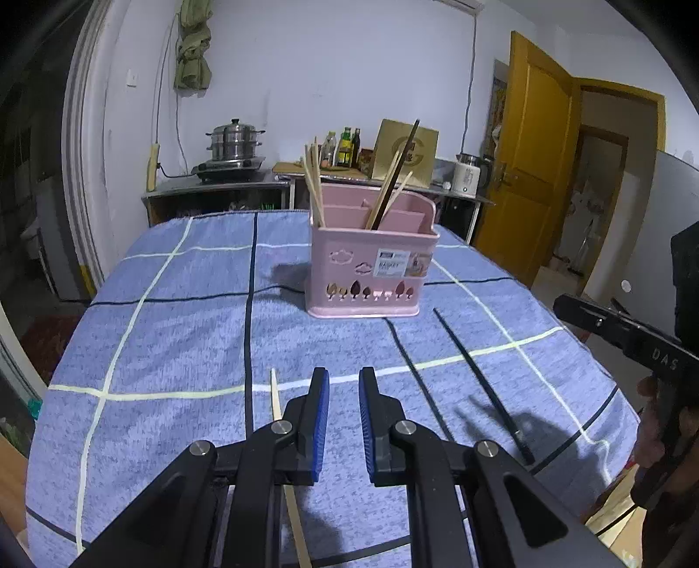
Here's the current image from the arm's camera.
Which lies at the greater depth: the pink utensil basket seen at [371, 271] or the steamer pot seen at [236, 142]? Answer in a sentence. Out of the pink utensil basket seen at [371, 271] and the steamer pot seen at [236, 142], the one further from the camera is the steamer pot.
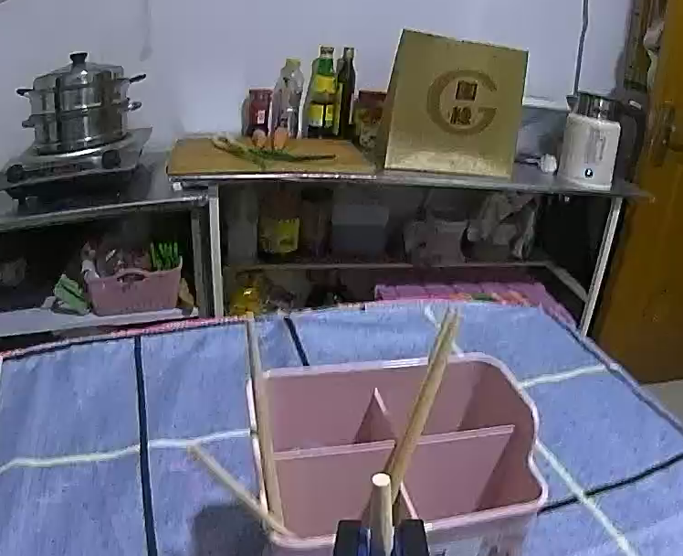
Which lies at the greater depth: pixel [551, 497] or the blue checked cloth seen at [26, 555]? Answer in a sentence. Out of pixel [551, 497] and the blue checked cloth seen at [26, 555], the one further from the camera is pixel [551, 497].
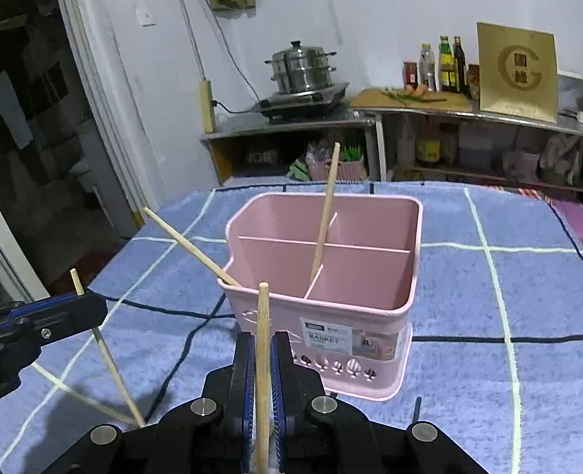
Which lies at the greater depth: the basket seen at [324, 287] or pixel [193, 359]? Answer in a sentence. Out of the basket seen at [324, 287] and pixel [193, 359], the one further from the camera is pixel [193, 359].
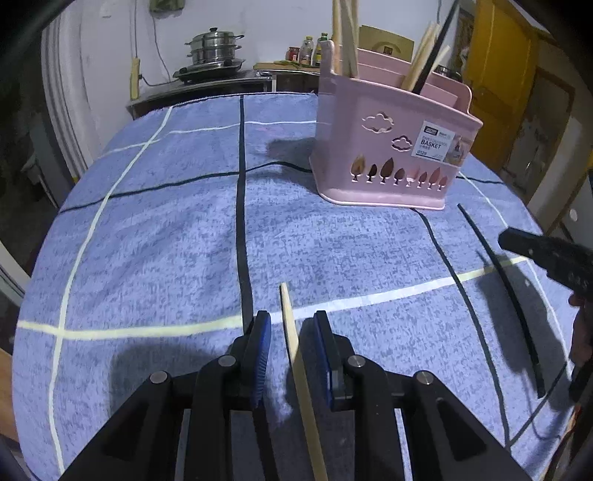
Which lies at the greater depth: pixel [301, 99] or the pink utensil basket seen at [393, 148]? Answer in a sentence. Out of pixel [301, 99] and the pink utensil basket seen at [393, 148], the one further from the camera is pixel [301, 99].
